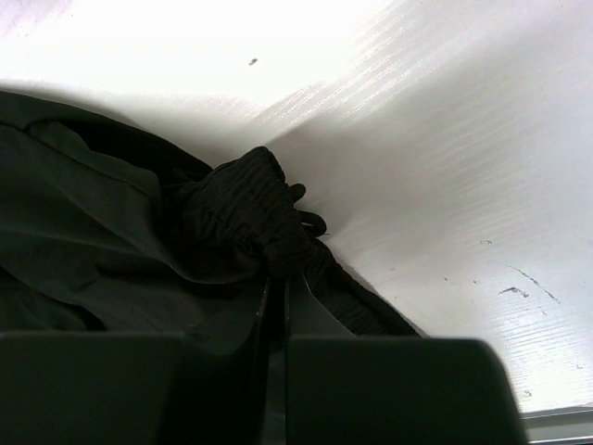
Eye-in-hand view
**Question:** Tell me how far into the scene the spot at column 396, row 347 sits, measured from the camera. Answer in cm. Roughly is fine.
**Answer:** Estimated at 3 cm.

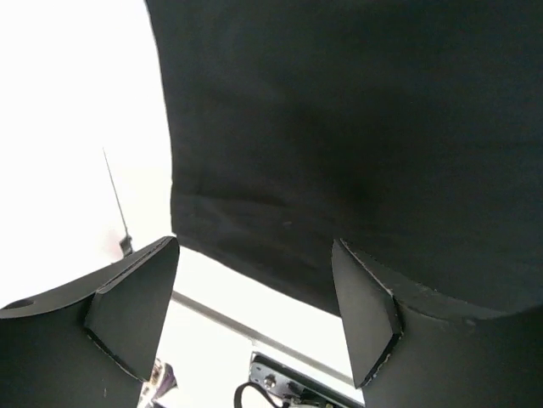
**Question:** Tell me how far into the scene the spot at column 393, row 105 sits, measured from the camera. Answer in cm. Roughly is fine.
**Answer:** Estimated at 15 cm.

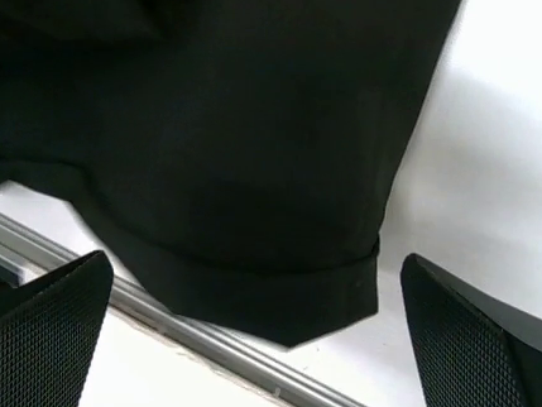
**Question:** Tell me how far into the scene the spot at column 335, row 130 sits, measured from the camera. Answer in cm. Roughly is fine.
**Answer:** Estimated at 21 cm.

